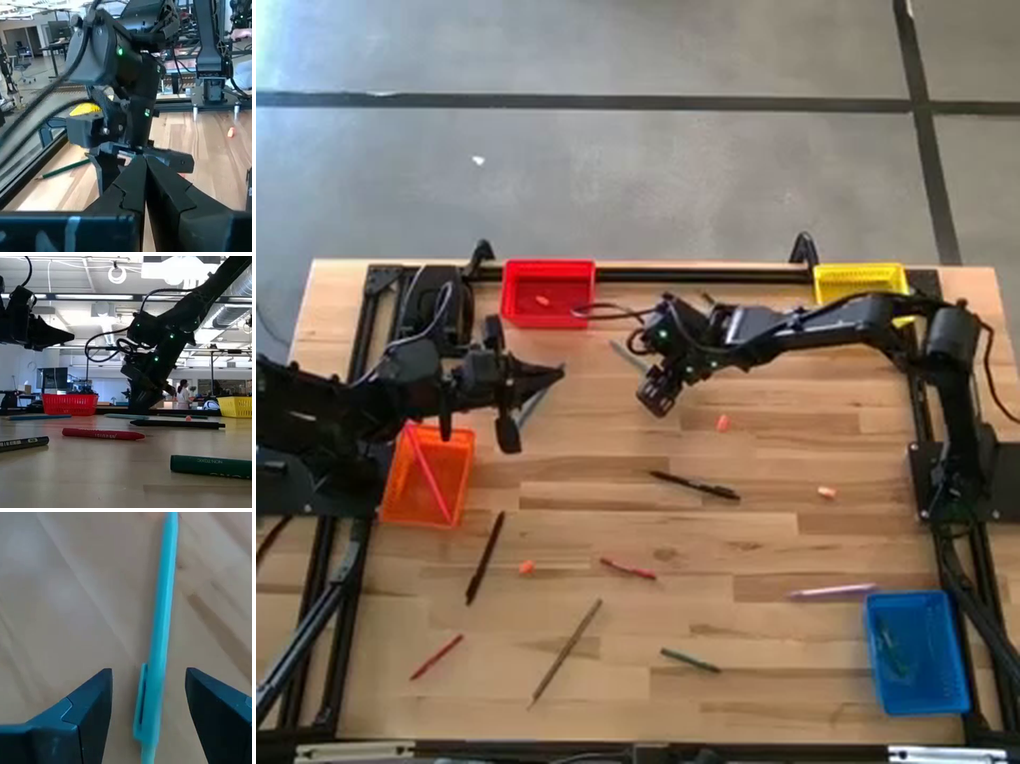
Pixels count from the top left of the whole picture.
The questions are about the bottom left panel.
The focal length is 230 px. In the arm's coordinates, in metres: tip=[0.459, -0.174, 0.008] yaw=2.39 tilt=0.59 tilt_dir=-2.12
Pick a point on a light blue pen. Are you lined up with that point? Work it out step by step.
Light blue pen: at (160, 632)
Going straight down, the gripper lands at: (152, 677)
Offset right in the picture ≈ 0.005 m
Offset up in the picture ≈ 0.024 m
Picture right, in the arm's axes = (cos(yaw), sin(yaw)) = (cos(2.39), sin(2.39)) = (-0.731, 0.683)
Picture up, in the arm's axes = (-sin(yaw), cos(yaw)) = (-0.683, -0.731)
Move = offset right × picture right + offset up × picture up = 0.005 × (-0.731, 0.683) + 0.024 × (-0.683, -0.731) = (-0.020, -0.014) m
Target = tip + move = (0.459, -0.174) + (-0.020, -0.014) = (0.439, -0.188) m
Distance to move = √((-0.020)² + (-0.014)²) = 0.024 m
Lined up (within 0.02 m)? 0.024 ≥ 0.02, so no
